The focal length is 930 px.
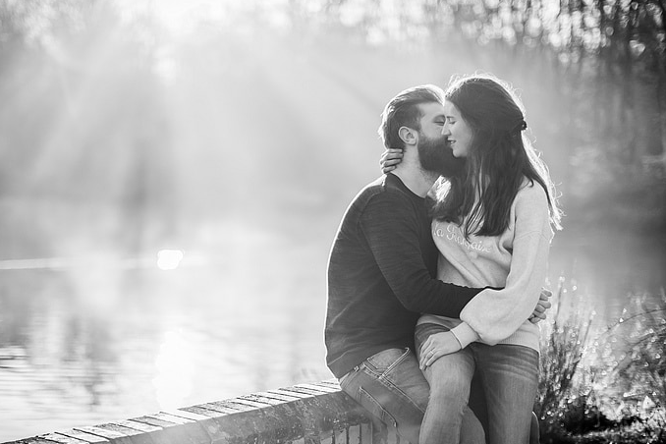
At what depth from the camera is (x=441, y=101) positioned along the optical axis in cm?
350

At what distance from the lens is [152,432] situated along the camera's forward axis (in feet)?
9.57

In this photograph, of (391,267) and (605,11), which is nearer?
(391,267)

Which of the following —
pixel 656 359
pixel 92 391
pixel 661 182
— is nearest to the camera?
pixel 656 359

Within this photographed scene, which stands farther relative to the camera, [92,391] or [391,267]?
[92,391]

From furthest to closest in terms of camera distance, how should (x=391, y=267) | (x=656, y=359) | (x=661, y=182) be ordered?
(x=661, y=182), (x=656, y=359), (x=391, y=267)

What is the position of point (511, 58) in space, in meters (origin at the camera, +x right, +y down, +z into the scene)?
(4.66, -4.27, 24.45)

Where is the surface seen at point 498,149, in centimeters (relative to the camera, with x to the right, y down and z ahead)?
(60, -26, 340)

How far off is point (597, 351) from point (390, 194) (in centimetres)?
329

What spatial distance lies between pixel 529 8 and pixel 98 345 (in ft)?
46.4

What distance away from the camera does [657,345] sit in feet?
19.0

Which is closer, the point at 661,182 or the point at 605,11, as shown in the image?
the point at 661,182

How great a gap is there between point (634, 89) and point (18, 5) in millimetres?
29893

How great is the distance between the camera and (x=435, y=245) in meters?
3.46

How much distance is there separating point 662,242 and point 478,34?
12.0 metres

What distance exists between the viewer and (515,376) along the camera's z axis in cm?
321

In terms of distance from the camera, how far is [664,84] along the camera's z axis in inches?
296

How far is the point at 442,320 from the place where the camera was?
3321 mm

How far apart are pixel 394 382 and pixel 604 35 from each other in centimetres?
1645

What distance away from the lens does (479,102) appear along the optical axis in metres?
3.36

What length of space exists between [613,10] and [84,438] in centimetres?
1450

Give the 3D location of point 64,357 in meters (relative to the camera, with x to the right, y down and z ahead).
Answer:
(-3.10, 1.56, 10.70)

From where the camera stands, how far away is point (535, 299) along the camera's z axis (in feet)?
10.5
